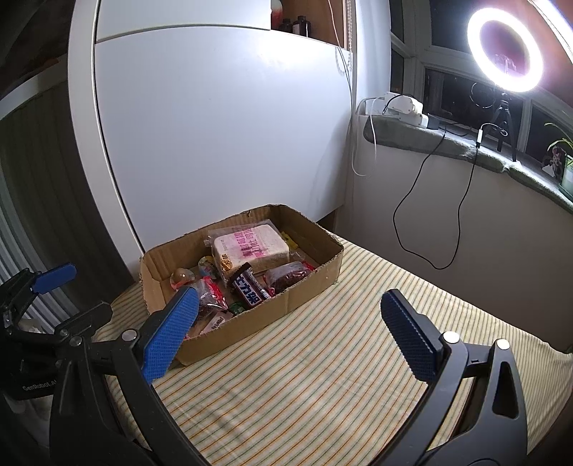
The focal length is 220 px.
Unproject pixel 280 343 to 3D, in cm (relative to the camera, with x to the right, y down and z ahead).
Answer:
(-0.9, 14.2, 24.1)

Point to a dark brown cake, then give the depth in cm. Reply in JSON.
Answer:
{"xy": [288, 276], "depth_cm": 27.9}

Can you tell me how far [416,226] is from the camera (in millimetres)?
561

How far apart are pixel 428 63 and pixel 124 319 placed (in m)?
1.549

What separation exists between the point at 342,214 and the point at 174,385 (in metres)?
0.708

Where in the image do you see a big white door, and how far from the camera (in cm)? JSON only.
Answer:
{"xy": [222, 125], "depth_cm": 33.3}

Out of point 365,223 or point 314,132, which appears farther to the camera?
point 365,223

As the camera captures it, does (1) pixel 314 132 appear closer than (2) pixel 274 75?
No

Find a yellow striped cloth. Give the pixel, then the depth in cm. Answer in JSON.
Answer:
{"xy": [322, 376], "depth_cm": 20.4}

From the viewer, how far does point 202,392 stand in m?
0.179

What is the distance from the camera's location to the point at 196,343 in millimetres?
186

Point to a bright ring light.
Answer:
(505, 50)

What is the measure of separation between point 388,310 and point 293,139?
1.458 feet

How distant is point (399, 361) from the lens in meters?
0.205

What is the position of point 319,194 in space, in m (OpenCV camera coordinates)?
(0.093, -0.093, 0.633)

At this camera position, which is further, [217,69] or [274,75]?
[274,75]

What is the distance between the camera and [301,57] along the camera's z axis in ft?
1.229

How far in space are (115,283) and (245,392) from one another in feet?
0.873

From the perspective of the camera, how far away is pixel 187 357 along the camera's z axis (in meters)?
0.194

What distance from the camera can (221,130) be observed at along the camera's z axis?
33.6cm

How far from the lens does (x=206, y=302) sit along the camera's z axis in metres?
0.251
